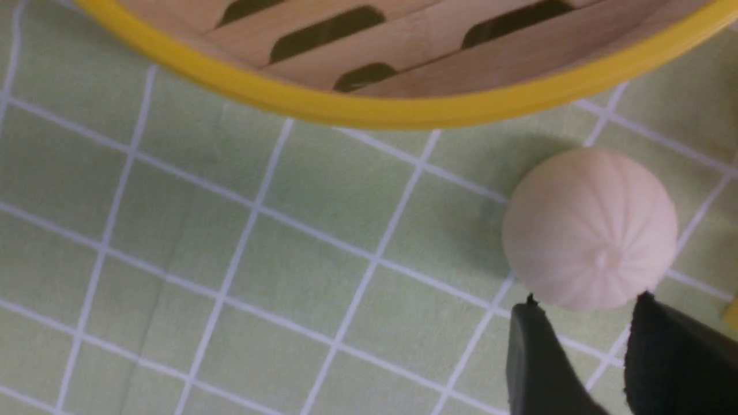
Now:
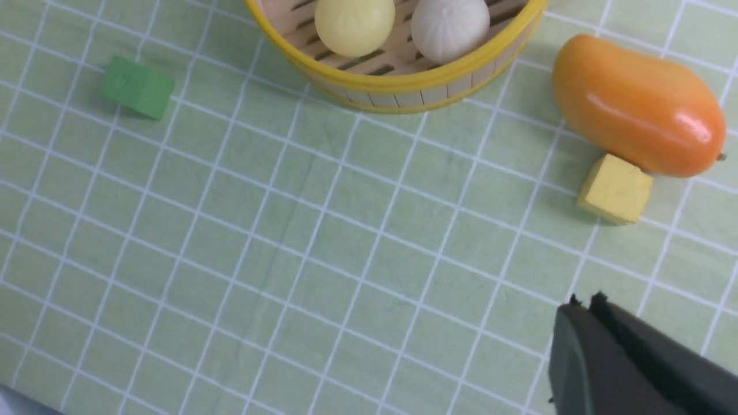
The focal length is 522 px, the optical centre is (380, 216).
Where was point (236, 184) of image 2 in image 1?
[34, 223]
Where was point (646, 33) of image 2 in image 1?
out of view
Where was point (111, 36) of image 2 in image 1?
out of view
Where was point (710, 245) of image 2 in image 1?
out of view
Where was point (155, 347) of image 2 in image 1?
out of view
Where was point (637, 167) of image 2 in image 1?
out of view
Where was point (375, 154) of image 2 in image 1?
[320, 180]
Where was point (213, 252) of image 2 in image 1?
[17, 342]
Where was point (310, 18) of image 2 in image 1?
out of view
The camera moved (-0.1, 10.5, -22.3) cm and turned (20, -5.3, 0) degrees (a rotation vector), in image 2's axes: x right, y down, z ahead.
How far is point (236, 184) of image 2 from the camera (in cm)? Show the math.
Match in image 1: (34, 223)
Lens distortion: small
Corrected for the turn = (34, 223) rotated by (-20, 5.3, 0) degrees = (80, 408)
Parallax in y = 408 - 184 = 224 px
Pixels from centre = 408 - 216 = 192 px
Depth = (focal length * move down - pixels from centre * move ahead) / parallax = (522 * 10.5 - 192 * (-22.3)) / 224 = (5481 - (-4281.6)) / 224 = 9762.6 / 224 = 43.6 cm
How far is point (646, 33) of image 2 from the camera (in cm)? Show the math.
Match in image 1: out of view, so can't triangulate
Estimated depth ~ 38.4 cm
